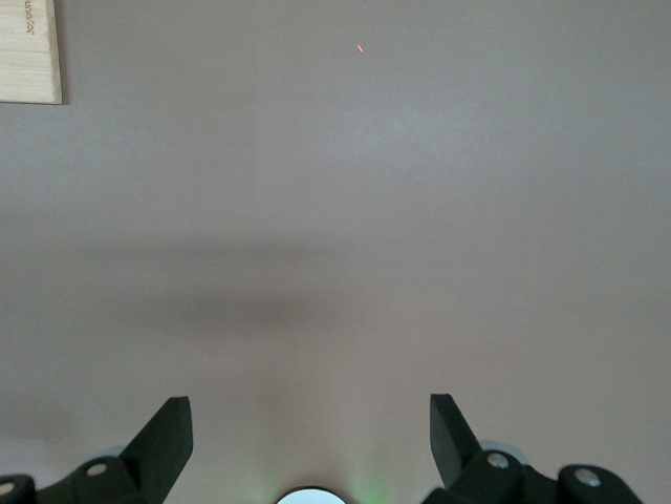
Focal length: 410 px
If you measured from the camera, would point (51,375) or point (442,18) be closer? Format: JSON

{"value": "point (442,18)"}

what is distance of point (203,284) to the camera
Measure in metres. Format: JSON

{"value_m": 0.62}

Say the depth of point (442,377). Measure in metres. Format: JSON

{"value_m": 0.64}

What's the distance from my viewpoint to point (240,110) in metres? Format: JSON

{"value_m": 0.57}

